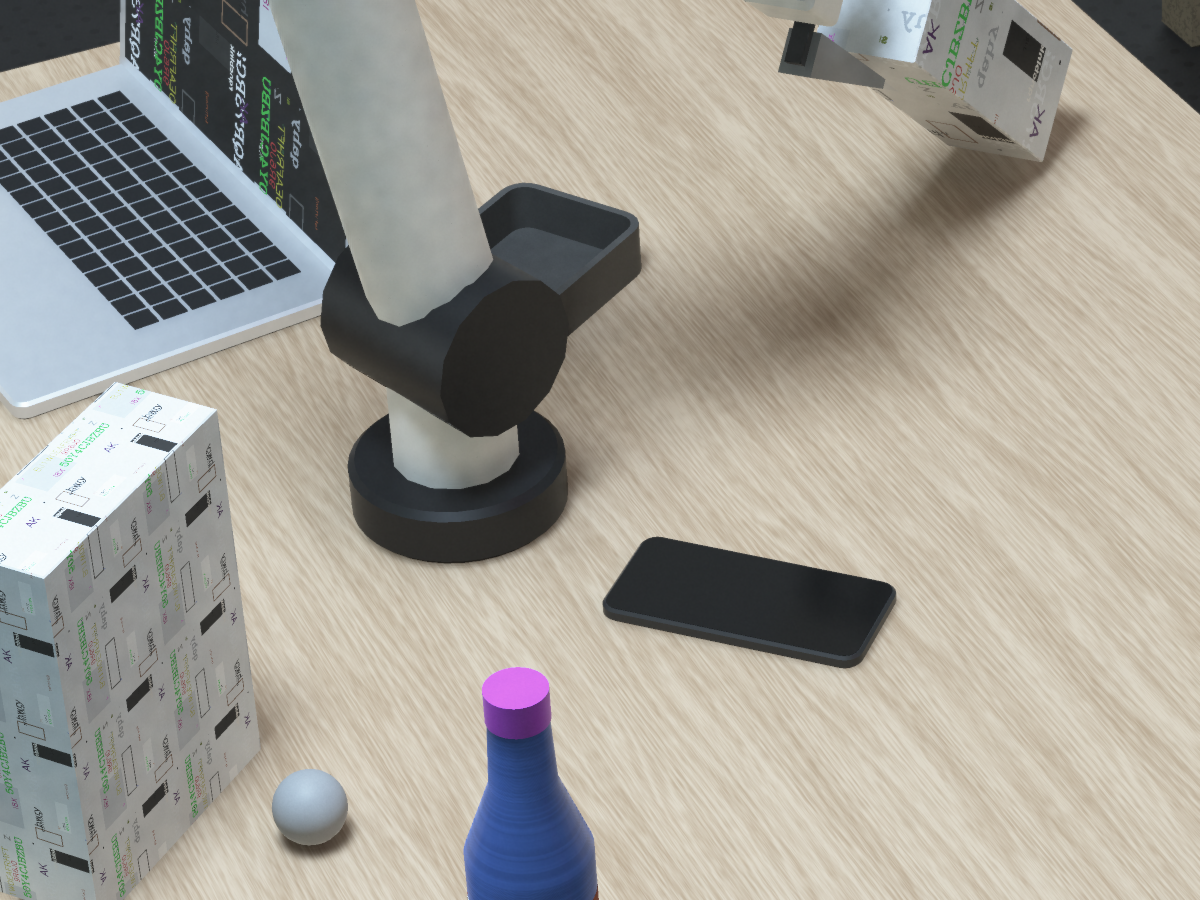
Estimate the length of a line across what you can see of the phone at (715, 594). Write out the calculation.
Actual span ≈ 15.0 cm
Endpoints: (619, 575), (880, 628)
Apparent span = sqrt((880 - 619)^2 + (628 - 575)^2) = 266 px
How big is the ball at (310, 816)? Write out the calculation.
Actual span ≈ 3.8 cm
Endpoints: (310, 769), (310, 844)
Apparent span = 844 - 769 = 75 px
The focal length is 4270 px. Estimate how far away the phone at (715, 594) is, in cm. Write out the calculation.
Distance = focal length * actual span / apparent span = 4270 * 15.0 / 266 = 240.8 cm
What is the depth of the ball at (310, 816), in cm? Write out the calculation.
Distance = focal length * actual span / apparent span = 4270 * 3.8 / 75 = 216.3 cm
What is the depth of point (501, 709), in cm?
188.3
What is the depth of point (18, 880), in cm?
214.1
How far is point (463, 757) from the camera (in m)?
2.221
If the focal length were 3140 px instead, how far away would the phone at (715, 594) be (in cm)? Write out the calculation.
Distance = focal length * actual span / apparent span = 3140 * 15.0 / 266 = 177.1 cm
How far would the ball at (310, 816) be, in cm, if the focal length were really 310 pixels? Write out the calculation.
Distance = focal length * actual span / apparent span = 310 * 3.8 / 75 = 15.7 cm
